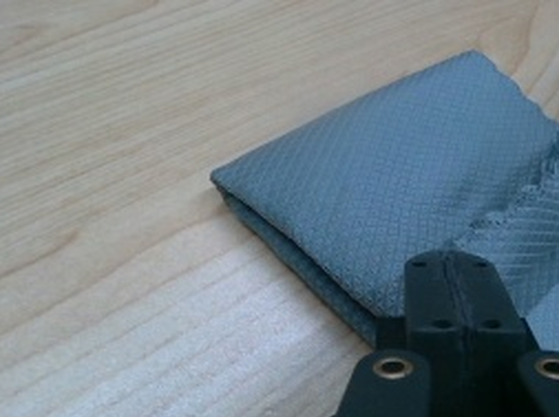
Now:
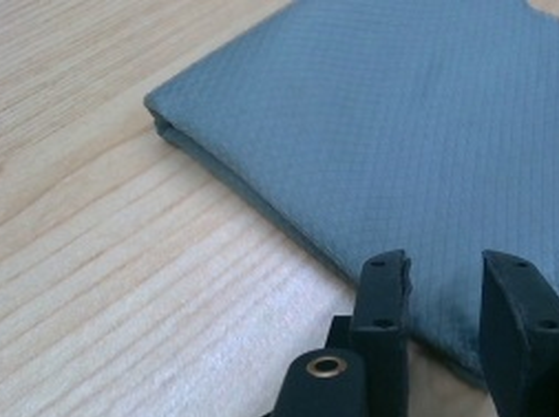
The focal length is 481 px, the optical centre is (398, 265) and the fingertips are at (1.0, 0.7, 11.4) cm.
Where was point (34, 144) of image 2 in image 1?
[109, 213]
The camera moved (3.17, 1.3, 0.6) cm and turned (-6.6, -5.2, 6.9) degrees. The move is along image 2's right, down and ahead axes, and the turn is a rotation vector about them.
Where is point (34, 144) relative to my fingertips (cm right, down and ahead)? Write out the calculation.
Same point in image 1: (109, 213)
Lens distortion: small
Corrected for the turn = (109, 213) rotated by (6.6, 5.2, -6.9) degrees = (155, 192)
Shift in x = 155 - 34 = 121 px
Pixels from centre = 155 - 398 = -243 px
Depth = (focal length * move right - pixels from centre * move ahead) / shift = (481 * 3.17 - (-243) * 0.6) / 121 = (1524.77 - (-145.8)) / 121 = 1670.57 / 121 = 13.8 cm
Right of the camera ~ -10.6 cm
Down from the camera ~ -3.5 cm
Offset = (right, down, depth) - fingertips = (-10.6, -3.5, 13.8) - (1.0, 0.7, 11.4) = (-11.6, -4.2, 2.4) cm
Between the fingers? no
